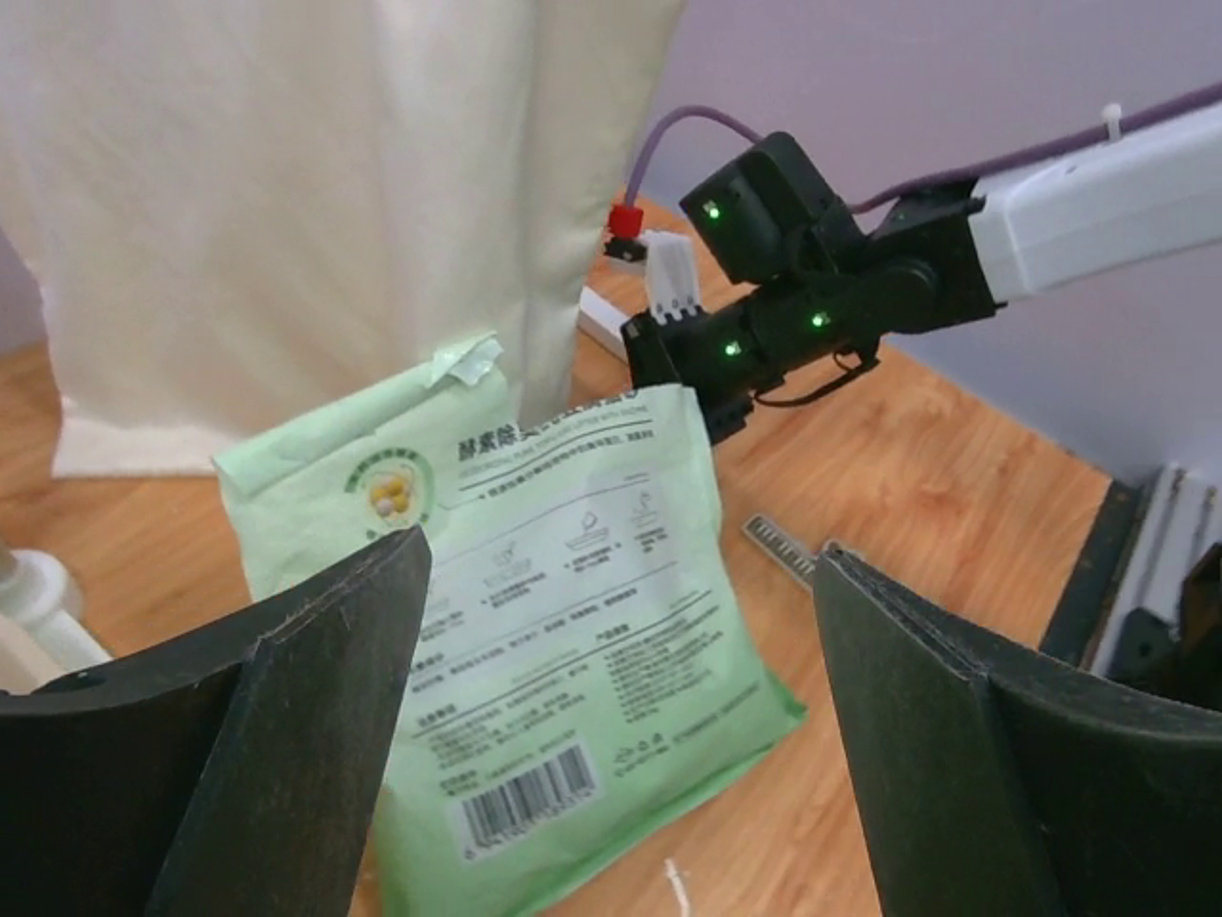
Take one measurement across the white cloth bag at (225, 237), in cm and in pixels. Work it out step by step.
Actual size ≈ 32.6 cm
Edges: (12, 237), (598, 237)
Size in the image = 598 - 12 = 586 px
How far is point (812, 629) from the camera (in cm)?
51.9
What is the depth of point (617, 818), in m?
0.374
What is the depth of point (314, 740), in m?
0.097
